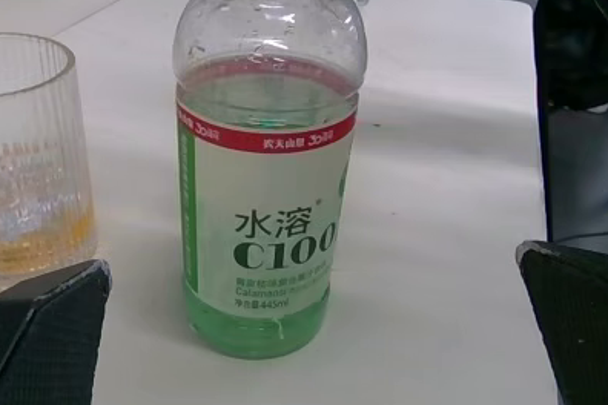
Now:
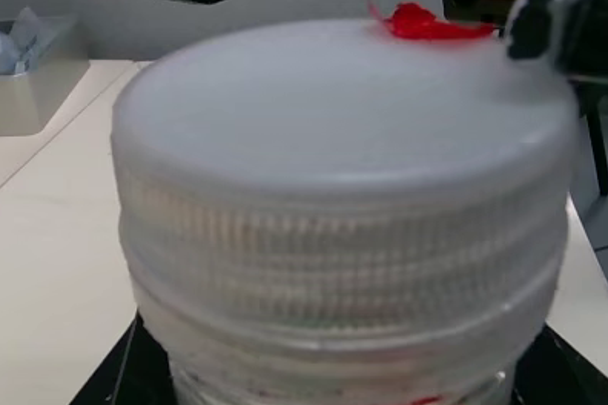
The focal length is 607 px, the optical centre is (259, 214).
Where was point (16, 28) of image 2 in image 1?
out of view
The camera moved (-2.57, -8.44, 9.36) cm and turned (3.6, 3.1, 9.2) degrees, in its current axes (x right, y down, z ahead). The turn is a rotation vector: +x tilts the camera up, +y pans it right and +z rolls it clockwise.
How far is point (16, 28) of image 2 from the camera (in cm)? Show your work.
Same point in image 1: out of view, so can't triangulate
Estimated depth ≈ 61.2 cm
